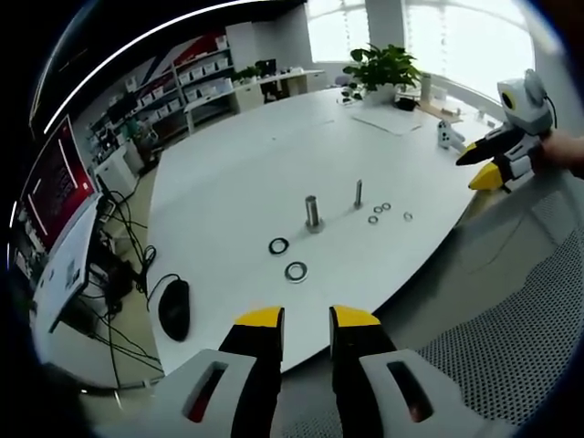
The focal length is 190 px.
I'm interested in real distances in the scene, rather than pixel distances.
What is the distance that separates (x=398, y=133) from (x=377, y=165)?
250mm

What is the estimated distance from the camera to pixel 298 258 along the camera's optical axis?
308mm

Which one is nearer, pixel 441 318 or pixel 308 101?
pixel 441 318

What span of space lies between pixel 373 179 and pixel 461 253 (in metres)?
0.251

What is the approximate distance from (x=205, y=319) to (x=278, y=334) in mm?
247

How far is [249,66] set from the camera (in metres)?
3.656

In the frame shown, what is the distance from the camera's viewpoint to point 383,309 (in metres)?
0.241

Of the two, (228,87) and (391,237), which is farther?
(228,87)

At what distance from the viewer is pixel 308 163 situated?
485mm

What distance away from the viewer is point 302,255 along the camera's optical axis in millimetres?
312

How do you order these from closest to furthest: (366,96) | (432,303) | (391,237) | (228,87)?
(432,303) → (391,237) → (366,96) → (228,87)

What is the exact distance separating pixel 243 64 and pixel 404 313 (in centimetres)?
563.7

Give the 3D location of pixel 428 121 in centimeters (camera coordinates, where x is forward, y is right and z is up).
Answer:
(65.6, 56.1, 45.4)

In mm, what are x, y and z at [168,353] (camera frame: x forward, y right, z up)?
(206, -230, -222)

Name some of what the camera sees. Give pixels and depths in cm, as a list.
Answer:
- thinner threaded metal stud [358,193]: 34.0 cm
- large white round-edged table [237,173]: 50.6 cm
- thick grey metal stud [312,213]: 31.0 cm

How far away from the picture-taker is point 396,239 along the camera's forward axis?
12.01 inches

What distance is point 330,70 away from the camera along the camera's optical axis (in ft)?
9.519

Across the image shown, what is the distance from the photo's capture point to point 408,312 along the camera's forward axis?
0.746 ft
